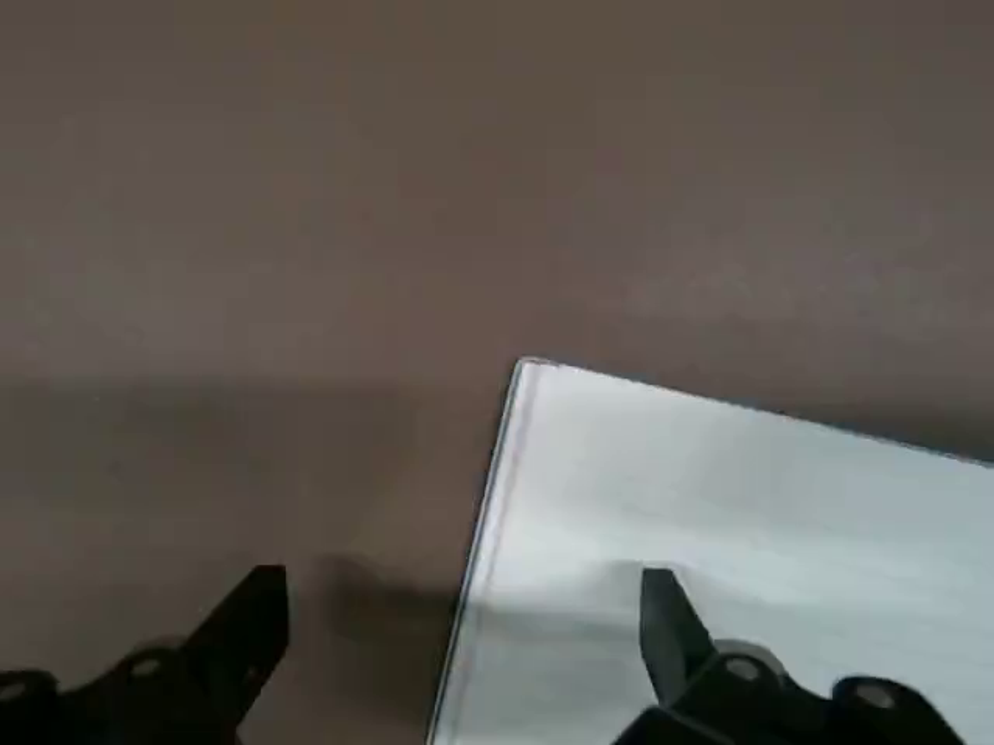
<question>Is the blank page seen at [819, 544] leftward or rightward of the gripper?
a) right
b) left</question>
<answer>a</answer>
